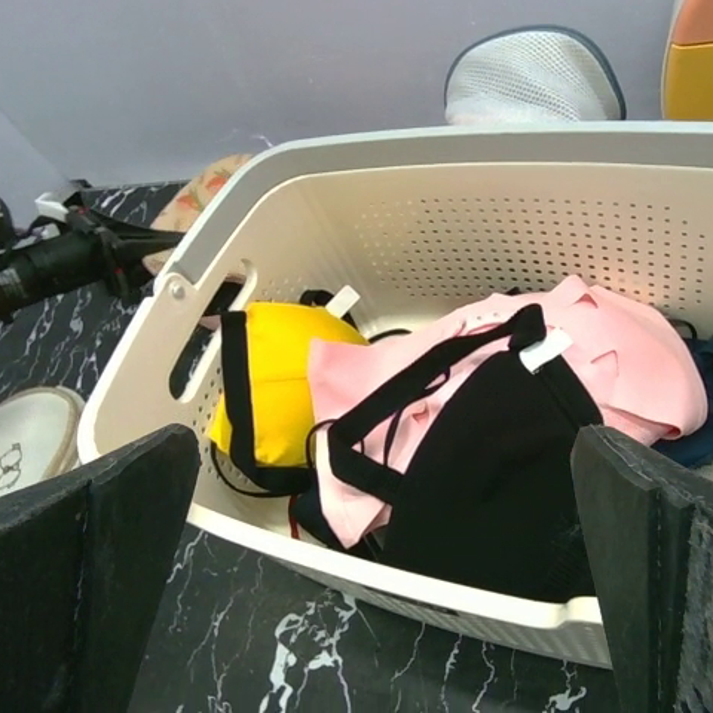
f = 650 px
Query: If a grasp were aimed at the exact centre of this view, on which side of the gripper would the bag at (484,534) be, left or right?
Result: Right
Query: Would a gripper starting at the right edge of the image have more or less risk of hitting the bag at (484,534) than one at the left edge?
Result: More
